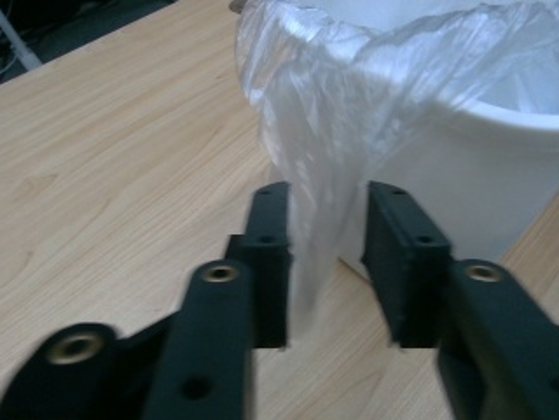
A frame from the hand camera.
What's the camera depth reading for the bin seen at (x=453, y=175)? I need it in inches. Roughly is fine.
5

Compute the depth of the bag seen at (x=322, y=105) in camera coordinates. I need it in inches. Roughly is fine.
4

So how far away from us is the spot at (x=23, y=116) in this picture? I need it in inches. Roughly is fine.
15

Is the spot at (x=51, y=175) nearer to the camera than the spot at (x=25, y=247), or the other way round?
spot at (x=25, y=247)

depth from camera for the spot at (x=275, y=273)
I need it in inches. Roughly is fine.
3

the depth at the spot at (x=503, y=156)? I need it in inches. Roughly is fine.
4

